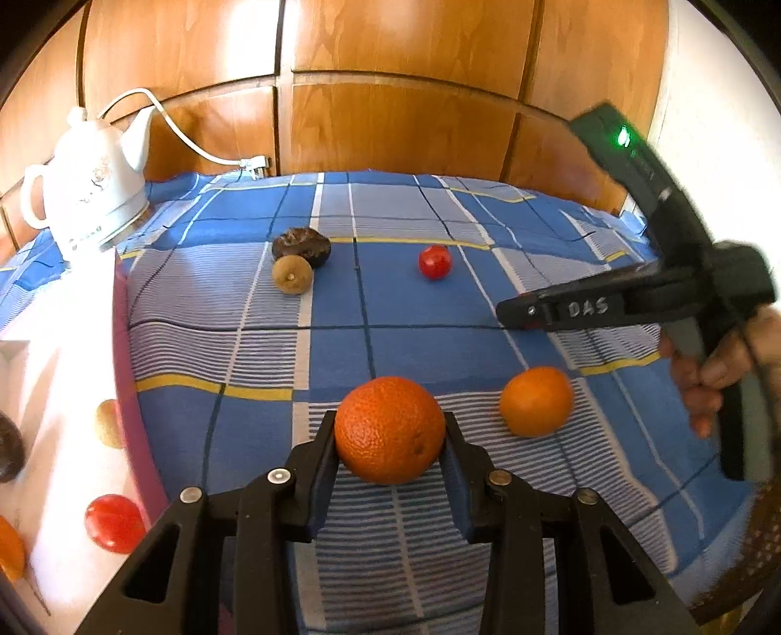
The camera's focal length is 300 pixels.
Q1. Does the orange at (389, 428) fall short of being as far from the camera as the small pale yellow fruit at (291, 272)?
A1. yes

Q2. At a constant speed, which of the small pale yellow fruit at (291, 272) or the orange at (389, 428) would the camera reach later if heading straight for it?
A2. the small pale yellow fruit

